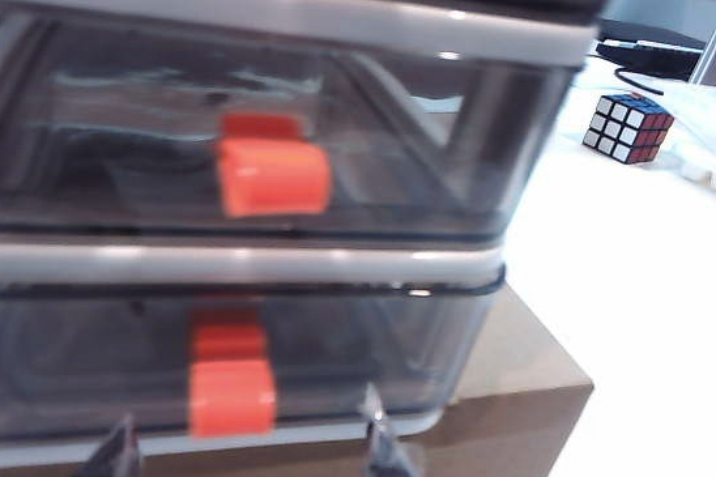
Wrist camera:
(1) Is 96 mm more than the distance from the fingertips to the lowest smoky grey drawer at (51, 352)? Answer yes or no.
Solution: Yes.
